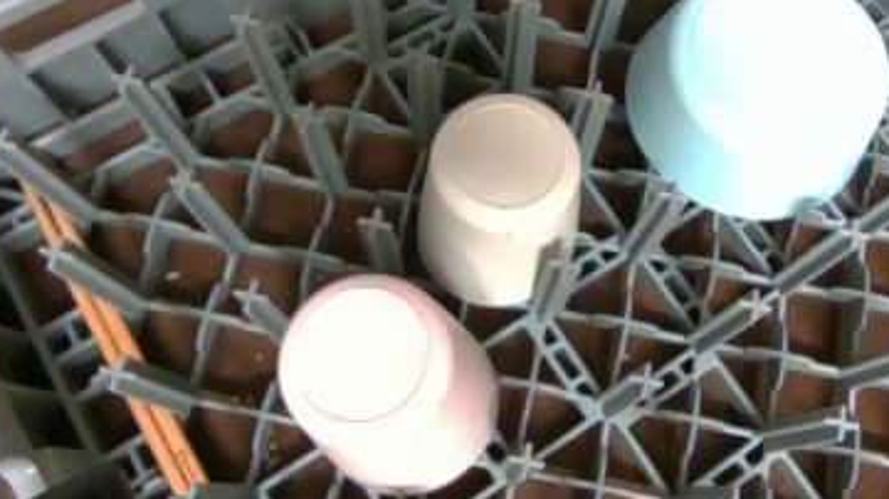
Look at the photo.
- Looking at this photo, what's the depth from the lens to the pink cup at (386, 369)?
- ~0.252 m
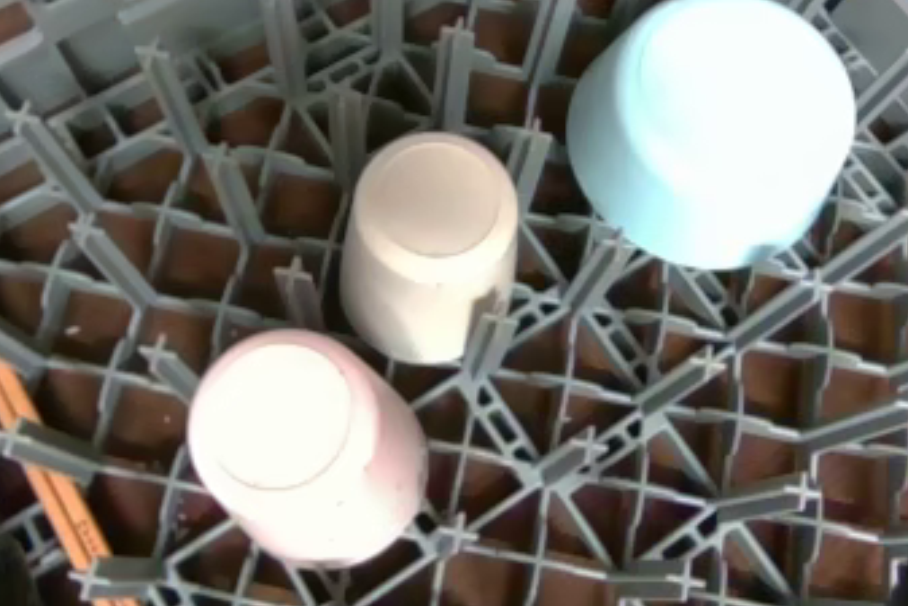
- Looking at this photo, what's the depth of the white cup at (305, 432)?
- ~0.252 m
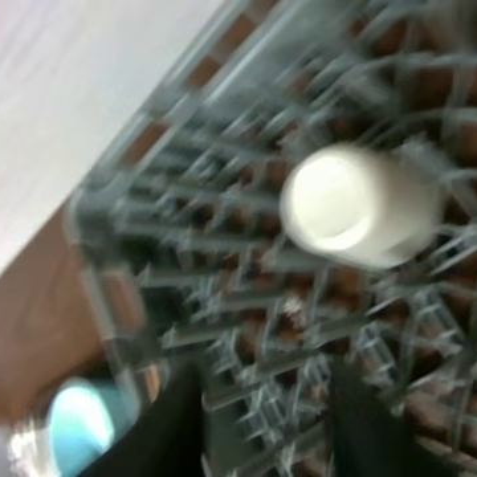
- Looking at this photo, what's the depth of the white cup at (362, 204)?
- ~0.217 m
